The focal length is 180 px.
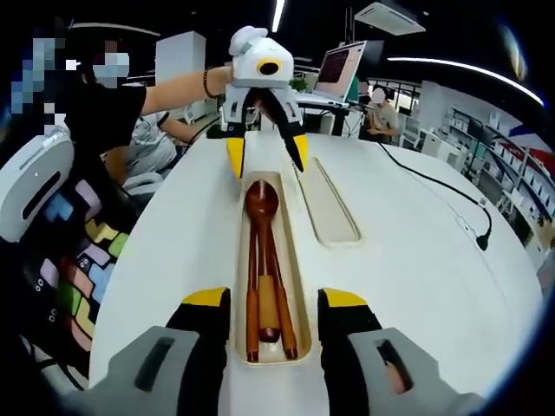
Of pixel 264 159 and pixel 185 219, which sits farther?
pixel 264 159

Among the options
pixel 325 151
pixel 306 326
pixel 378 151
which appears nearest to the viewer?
pixel 306 326

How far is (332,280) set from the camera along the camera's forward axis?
0.516 ft

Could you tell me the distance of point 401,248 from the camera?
189mm

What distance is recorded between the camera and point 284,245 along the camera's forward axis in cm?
19.0

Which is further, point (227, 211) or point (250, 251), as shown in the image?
point (227, 211)

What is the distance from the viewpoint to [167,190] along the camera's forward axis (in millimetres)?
259

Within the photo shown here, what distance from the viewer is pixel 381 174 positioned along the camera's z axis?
0.361 metres

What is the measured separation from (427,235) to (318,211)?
0.610 feet

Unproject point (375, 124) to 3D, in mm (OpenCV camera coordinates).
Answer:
(1228, -1032, 1842)

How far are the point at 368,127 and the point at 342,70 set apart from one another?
1755mm

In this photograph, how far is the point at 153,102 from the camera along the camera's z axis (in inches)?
11.13

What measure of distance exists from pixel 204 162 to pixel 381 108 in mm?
2301

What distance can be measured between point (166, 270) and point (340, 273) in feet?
0.564

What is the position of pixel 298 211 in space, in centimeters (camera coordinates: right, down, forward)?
(3.0, 0.5, 23.6)

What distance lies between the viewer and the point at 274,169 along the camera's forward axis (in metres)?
0.331

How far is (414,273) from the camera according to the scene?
0.517ft

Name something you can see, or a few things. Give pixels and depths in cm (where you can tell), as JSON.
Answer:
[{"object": "laptop", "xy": [344, 64], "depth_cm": 45.6}, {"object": "black cable", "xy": [453, 189]}, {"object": "long beige cutlery case", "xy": [292, 262], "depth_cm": 17.1}, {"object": "dark wooden spoon", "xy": [260, 201], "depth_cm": 20.6}, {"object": "white round table", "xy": [417, 260], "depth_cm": 17.3}]
